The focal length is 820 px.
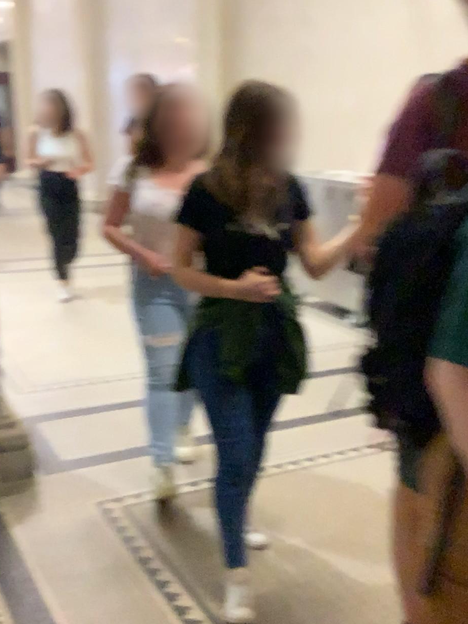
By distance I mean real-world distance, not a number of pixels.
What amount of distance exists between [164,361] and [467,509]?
203 cm

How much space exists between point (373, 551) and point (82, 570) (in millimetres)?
986

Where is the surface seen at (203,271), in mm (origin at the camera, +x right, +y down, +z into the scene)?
(-90, -119, 2409)

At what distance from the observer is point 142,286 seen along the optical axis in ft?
10.7

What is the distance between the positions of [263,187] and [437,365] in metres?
1.22

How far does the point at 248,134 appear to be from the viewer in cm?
224

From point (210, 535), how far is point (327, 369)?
2.12 m

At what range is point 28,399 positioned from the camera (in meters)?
4.15

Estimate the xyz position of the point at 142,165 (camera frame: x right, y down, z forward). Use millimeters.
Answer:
(-341, -547, 3110)

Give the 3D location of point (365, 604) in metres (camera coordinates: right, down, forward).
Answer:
(0.40, 0.90, 2.44)

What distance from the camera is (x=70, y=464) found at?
11.3ft

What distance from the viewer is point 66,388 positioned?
4324 millimetres

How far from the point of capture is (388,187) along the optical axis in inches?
67.5

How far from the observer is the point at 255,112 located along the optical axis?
7.30 feet

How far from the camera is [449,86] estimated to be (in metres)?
1.74

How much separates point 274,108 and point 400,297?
1.07m

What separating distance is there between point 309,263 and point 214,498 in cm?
77

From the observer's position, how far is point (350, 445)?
366 cm
